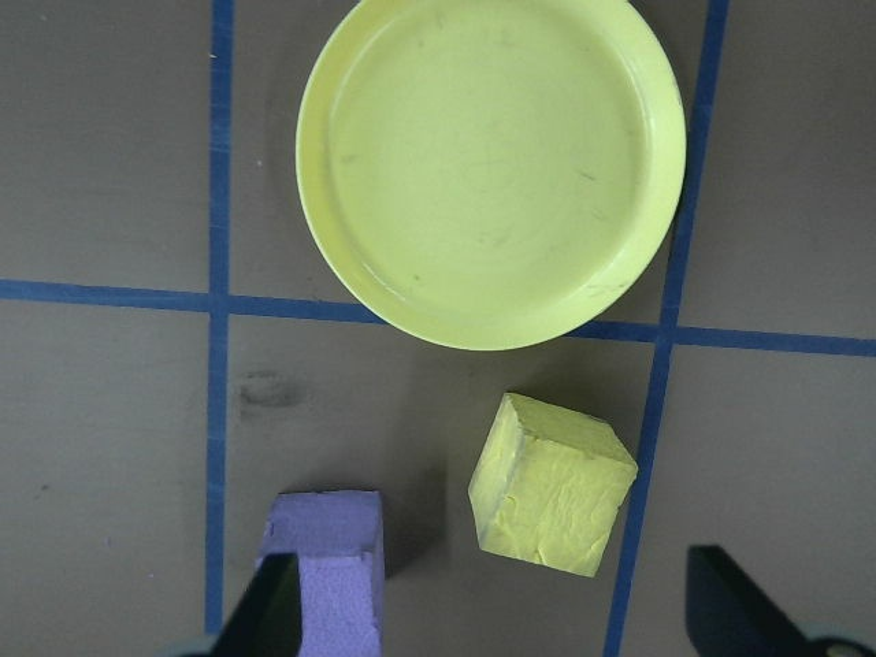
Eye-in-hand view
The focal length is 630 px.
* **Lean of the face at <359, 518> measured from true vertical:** 1 degree
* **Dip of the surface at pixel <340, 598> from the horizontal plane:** 3 degrees
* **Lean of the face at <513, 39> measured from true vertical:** 89 degrees
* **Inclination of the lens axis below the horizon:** 77 degrees
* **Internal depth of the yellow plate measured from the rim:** 0.6 inches
